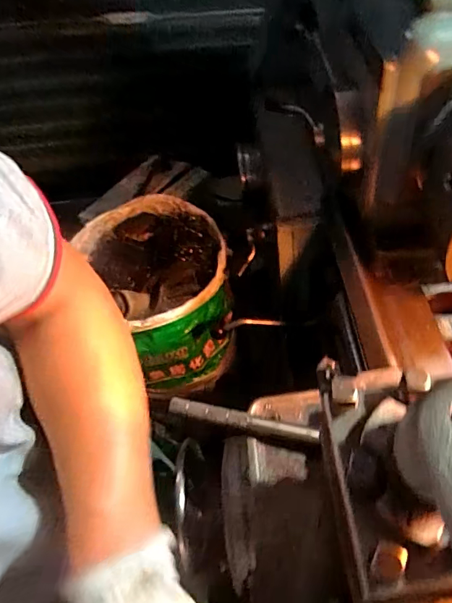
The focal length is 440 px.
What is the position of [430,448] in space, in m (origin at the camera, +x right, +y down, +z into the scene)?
(0.107, 0.077, 0.216)

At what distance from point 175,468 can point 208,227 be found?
0.638m

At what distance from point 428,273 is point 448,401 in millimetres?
559

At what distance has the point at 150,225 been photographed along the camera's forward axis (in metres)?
1.186

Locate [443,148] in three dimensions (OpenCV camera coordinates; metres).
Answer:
(0.280, -0.197, 0.526)

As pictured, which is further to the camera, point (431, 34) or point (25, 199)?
point (431, 34)

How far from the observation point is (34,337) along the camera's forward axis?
1.168 ft

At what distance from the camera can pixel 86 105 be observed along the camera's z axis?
6.013ft

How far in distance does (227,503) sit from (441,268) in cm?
50.7

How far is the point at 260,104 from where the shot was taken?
1.261 meters

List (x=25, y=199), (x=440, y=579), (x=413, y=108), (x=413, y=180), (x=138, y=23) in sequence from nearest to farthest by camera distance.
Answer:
(x=440, y=579) → (x=25, y=199) → (x=413, y=108) → (x=413, y=180) → (x=138, y=23)

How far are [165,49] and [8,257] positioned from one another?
151.3cm

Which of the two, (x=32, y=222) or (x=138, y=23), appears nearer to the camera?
(x=32, y=222)

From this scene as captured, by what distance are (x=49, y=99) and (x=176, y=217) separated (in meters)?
1.083

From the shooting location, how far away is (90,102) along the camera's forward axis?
1.814 metres

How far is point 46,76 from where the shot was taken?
1839 mm

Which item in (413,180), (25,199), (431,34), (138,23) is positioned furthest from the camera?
(138,23)

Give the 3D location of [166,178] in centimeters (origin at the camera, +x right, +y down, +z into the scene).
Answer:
(-18.4, -41.0, 150.9)

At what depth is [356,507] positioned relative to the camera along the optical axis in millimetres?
271

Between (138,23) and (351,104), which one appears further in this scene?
(138,23)

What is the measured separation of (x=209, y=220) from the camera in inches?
44.47

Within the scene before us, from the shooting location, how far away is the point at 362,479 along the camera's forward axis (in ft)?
0.918

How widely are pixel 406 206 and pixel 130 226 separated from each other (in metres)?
0.786
